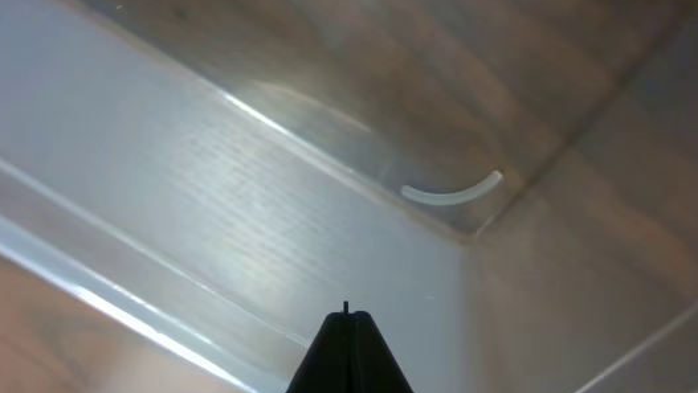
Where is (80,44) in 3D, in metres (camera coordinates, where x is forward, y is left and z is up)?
(0.176, 0.112, 0.064)

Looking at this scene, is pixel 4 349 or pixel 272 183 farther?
pixel 4 349

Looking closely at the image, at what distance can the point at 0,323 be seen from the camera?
25.6cm

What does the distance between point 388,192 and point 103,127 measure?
130 millimetres

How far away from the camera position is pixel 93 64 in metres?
0.18

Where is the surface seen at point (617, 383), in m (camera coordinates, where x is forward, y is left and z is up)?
(0.199, -0.124, -0.086)

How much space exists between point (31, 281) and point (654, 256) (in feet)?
1.01

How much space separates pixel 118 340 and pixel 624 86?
0.27 metres

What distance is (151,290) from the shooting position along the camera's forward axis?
224 mm

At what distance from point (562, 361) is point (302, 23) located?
0.613ft

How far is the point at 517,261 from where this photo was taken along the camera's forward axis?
183mm

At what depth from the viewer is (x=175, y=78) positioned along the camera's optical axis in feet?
0.57

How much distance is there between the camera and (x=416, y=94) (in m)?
0.16

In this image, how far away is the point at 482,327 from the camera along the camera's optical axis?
199 mm

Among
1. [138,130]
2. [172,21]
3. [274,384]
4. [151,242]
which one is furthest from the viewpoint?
[274,384]

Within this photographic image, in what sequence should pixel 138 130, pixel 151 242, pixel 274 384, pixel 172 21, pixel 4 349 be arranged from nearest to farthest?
pixel 172 21 → pixel 138 130 → pixel 151 242 → pixel 274 384 → pixel 4 349

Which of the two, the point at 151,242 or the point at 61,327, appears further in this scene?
the point at 61,327

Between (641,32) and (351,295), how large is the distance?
15.3 cm

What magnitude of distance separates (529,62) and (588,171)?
4.8cm

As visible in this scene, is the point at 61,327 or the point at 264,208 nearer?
the point at 264,208

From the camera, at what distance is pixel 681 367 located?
0.622 feet

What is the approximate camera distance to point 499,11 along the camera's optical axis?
0.14 metres

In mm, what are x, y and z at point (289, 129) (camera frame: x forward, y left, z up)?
(175, 24, 28)
